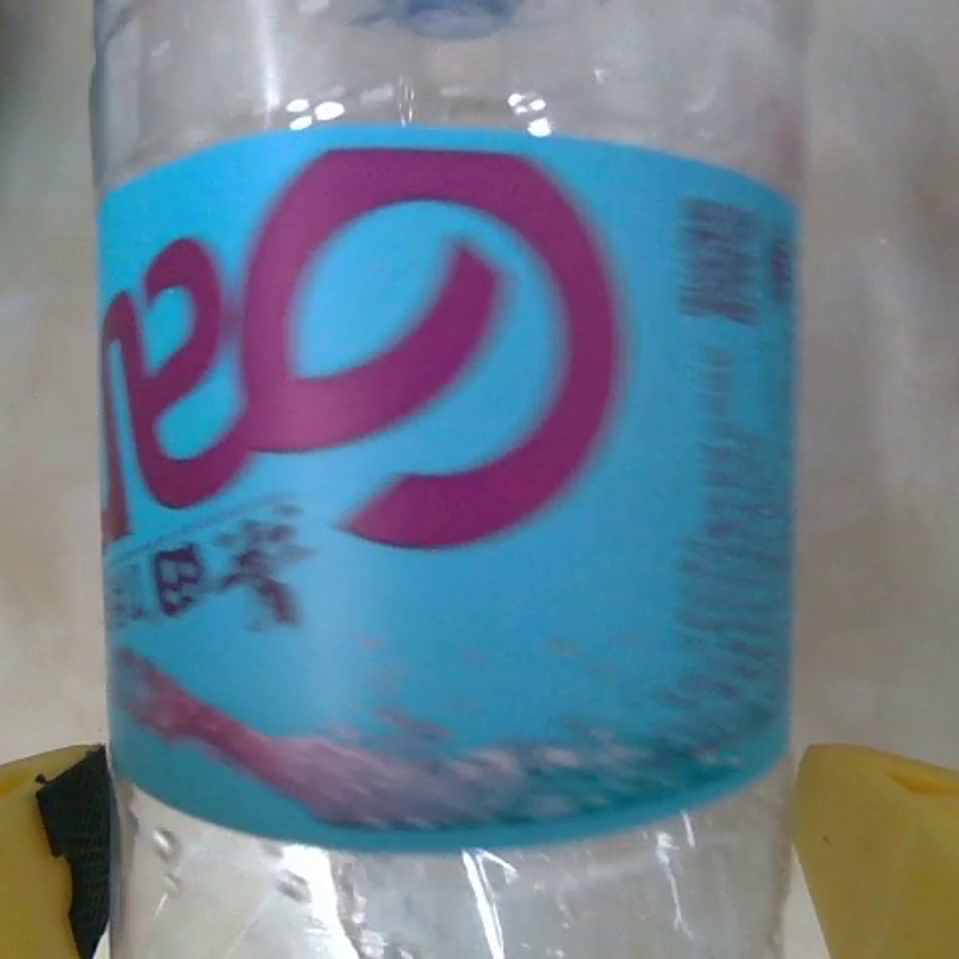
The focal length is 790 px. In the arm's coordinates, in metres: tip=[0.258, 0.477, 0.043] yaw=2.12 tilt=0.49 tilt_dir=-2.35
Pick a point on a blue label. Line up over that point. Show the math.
Blue label: pixel (452, 500)
Where the gripper would land: (461, 784)
Offset right in the image ≈ 0.005 m
Offset up in the image ≈ 0.033 m
Image right, in the arm's axes = (cos(yaw), sin(yaw)) = (cos(2.12), sin(2.12)) = (-0.522, 0.853)
Image up, in the arm's axes = (-sin(yaw), cos(yaw)) = (-0.853, -0.522)
Move = offset right * image right + offset up * image up = 0.005 * (-0.522, 0.853) + 0.033 * (-0.853, -0.522) = (-0.031, -0.013) m
Target = tip + move = (0.258, 0.477) + (-0.031, -0.013) = (0.227, 0.464) m
Distance to move = sqrt((-0.031)^2 + (-0.013)^2) = 0.034 m
Lined up to begin with (within 0.02 m)? 0.034 >= 0.02, so no
